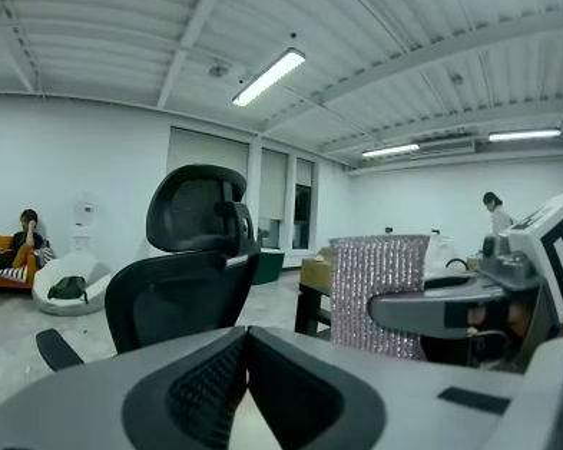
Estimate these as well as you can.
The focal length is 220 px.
Question: Could you work out the distance between the spot at <298, 138> and the spot at <244, 250>? (Unit: meters)
Answer: 4.50 metres.

Question: How far away does the spot at <244, 250> sit from the point where this was shot? (Unit: meters)
Answer: 0.48 metres.

Question: The spot at <368, 154> or the spot at <387, 118>, which one's closer?
Answer: The spot at <387, 118>.

Question: The spot at <298, 138> vs the spot at <111, 337>: is the first one nearer the camera? (yes/no)
Answer: No.

Question: Please tell me the depth of the spot at <387, 218> as seen from the camera. (Unit: meters)
Answer: 5.19 metres.

Question: The spot at <368, 154> is how far from the spot at <387, 118>? (Unit: meters)
Answer: 1.26 metres.

Question: I'm checking: the spot at <63, 202> further than 1 metre from the camera? (yes/no)
Answer: Yes.

